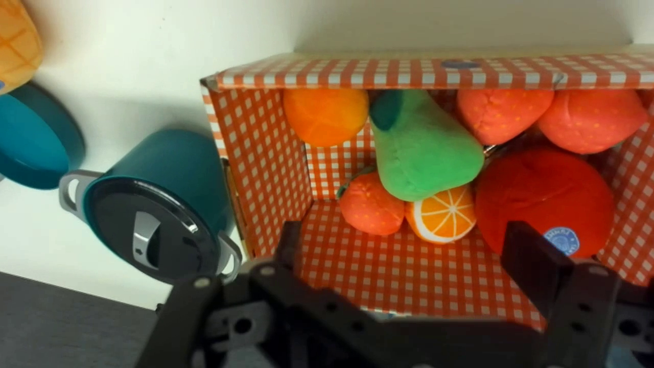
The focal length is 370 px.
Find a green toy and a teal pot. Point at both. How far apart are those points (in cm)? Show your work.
Green toy: pixel (430, 154), depth ≈ 22.5 cm
Teal pot: pixel (153, 206), depth ≈ 26.6 cm
Gap in the image plane ≈ 18.8 cm
Depth gap = 26.6 - 22.5 = 4.1 cm
Total distance = sqrt(gap in the image plane^2 + depth gap^2) = sqrt(18.8^2 + 4.1^2) = 19.2 cm
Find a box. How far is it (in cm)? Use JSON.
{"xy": [400, 275], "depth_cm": 28.5}
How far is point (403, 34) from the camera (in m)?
0.25
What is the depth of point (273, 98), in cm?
24.7
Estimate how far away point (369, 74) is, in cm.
17.3
